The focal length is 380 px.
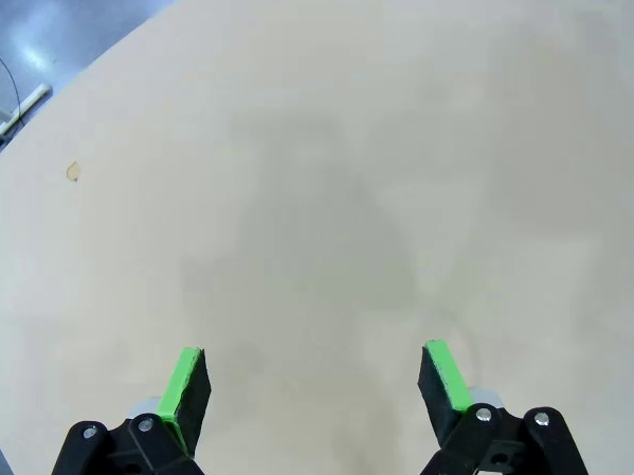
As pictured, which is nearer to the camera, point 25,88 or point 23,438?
point 23,438

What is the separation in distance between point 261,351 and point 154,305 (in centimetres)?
8.9

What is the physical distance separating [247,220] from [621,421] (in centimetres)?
34.2

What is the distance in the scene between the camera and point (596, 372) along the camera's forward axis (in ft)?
0.73

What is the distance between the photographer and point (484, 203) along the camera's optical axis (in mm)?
252

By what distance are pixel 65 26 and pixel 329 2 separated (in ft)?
6.43

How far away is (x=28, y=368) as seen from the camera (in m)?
0.27

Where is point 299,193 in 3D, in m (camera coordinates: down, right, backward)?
(-0.031, -0.013, -0.267)

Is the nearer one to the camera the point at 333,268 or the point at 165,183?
the point at 333,268

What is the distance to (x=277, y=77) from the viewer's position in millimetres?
282

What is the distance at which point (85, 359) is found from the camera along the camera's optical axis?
0.873 ft

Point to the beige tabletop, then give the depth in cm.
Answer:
(315, 177), 26.7 cm

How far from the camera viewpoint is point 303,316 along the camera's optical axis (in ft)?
0.83

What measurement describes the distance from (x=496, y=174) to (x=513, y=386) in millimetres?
152

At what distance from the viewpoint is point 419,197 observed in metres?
0.26

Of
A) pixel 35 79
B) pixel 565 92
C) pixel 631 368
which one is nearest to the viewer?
pixel 631 368

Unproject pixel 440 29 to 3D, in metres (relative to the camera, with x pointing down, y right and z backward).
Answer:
(-0.174, 0.103, -0.276)

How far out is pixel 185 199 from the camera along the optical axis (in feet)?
0.90
